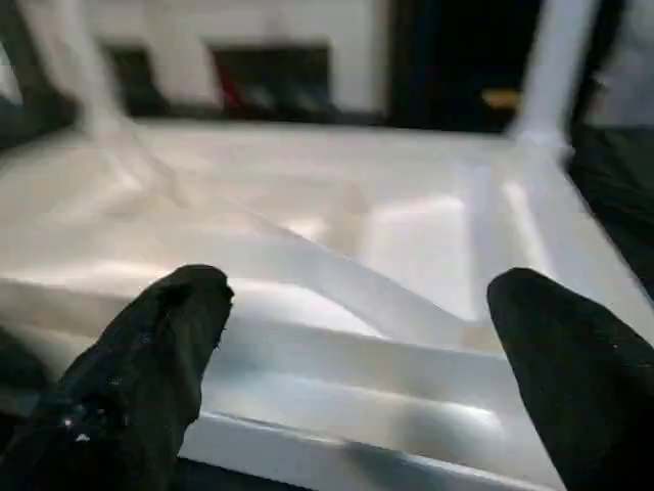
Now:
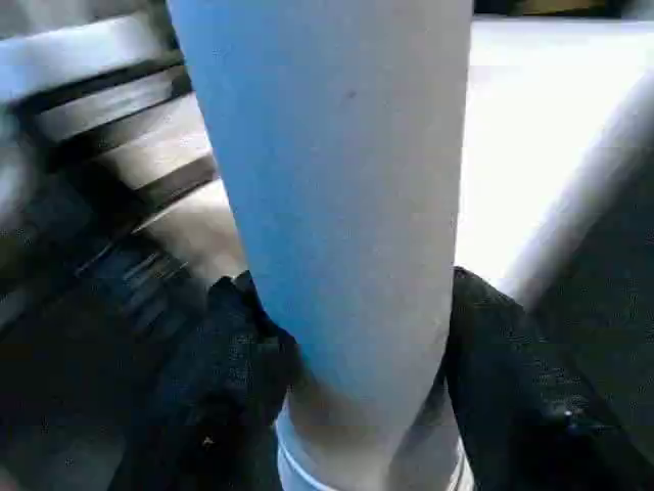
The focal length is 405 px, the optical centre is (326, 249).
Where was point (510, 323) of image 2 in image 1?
on the gripper
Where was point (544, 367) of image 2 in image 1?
on the gripper
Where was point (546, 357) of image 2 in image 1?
on the gripper
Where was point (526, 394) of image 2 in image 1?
on the gripper
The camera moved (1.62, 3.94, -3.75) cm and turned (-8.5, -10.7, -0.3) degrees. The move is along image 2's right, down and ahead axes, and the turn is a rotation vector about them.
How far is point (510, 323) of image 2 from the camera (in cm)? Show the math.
Same point in image 1: it moves with the camera, so can't triangulate
Estimated depth ≈ 7.7 cm
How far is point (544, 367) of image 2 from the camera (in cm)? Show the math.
Same point in image 1: it moves with the camera, so can't triangulate
Estimated depth ≈ 6.8 cm
